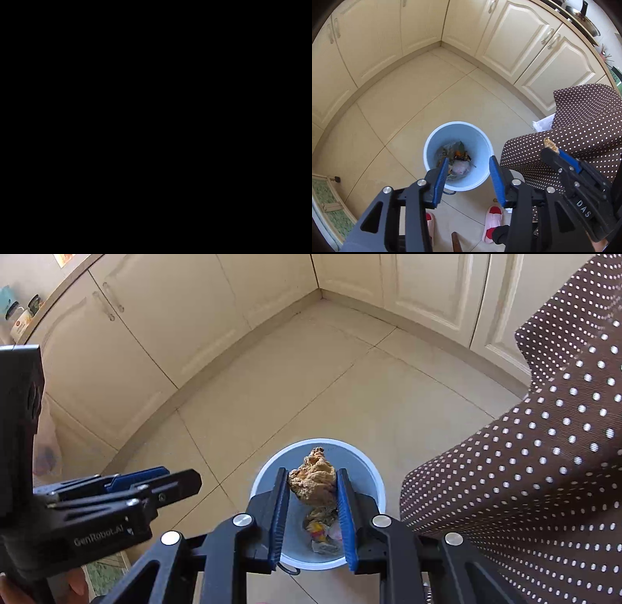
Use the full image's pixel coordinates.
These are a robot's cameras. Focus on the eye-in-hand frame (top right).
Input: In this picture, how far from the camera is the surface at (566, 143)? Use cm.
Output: About 20.3cm
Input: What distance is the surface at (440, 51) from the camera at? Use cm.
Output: About 94.8cm
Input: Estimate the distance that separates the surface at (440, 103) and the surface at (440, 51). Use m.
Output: About 0.626m
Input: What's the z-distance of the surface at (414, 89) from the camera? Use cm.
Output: About 72.7cm
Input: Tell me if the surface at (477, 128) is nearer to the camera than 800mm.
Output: Yes
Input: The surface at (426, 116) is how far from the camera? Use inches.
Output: About 26.8in
